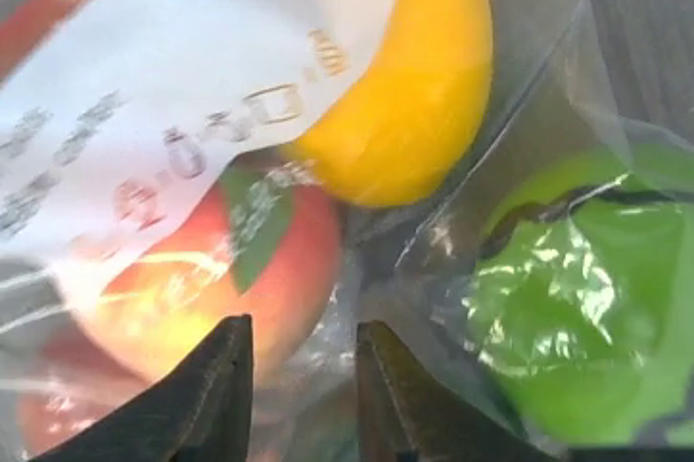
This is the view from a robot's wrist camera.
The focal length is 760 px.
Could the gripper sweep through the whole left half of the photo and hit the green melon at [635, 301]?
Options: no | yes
no
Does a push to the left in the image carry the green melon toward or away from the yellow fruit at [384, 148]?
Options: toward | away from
toward
